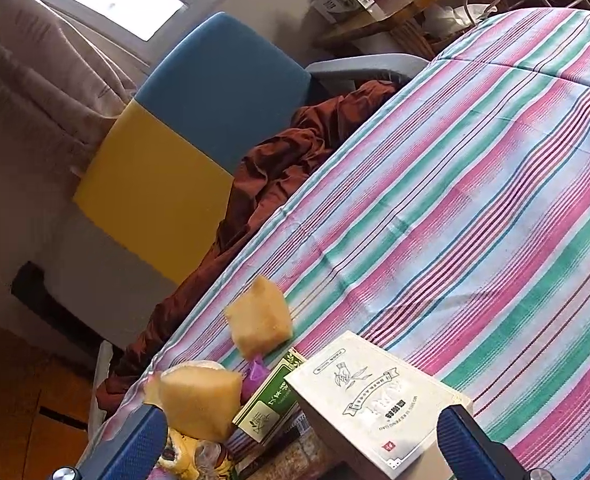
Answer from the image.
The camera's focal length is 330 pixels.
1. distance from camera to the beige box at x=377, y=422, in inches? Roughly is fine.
5 in
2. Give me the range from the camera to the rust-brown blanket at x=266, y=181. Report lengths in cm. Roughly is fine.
59 cm
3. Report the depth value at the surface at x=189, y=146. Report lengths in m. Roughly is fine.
0.91 m
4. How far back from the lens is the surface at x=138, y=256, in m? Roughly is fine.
1.05 m
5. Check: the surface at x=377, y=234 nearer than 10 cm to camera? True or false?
false
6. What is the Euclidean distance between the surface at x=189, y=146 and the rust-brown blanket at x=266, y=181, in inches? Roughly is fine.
18 in
